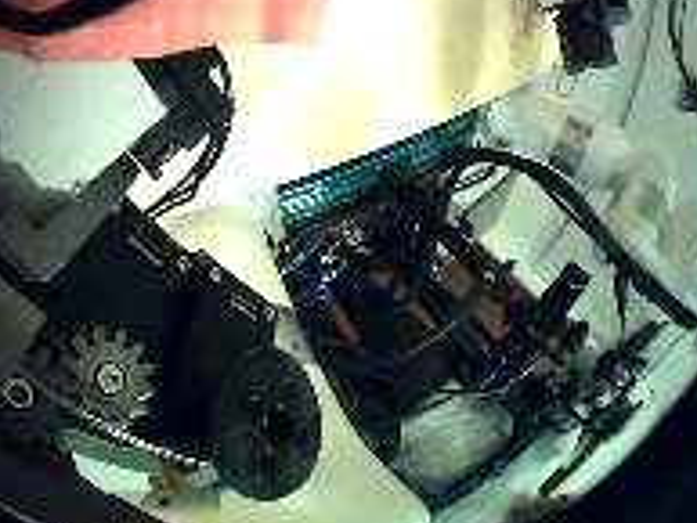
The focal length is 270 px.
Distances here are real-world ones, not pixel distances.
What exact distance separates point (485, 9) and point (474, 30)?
0.085 feet

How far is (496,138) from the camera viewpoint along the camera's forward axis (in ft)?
1.288

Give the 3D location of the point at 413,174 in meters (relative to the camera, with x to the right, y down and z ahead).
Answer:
(0.094, -0.114, 0.387)

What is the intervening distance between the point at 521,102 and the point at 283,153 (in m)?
0.358

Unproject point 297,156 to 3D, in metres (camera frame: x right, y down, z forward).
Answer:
(-0.036, -0.074, 0.190)

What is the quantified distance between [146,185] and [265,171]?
0.277 ft

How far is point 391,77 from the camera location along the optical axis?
17.6cm

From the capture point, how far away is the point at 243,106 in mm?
135

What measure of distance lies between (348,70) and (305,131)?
0.053 metres

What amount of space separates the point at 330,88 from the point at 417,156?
9.04 inches

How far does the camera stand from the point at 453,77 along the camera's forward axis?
21.5cm

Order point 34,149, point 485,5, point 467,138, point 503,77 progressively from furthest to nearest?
point 467,138 → point 503,77 → point 485,5 → point 34,149

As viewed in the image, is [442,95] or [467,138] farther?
[467,138]

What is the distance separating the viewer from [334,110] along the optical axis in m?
0.172

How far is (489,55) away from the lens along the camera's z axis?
224 millimetres

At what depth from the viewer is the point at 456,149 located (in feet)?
1.336

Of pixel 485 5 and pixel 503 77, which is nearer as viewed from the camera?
pixel 485 5

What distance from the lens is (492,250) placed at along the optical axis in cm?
156.5

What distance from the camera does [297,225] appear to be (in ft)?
1.109

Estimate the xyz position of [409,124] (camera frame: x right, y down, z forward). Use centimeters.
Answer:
(6.0, -11.5, 23.0)

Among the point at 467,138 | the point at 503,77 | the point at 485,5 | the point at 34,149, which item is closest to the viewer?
the point at 34,149

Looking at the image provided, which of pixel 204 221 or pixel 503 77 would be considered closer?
pixel 204 221
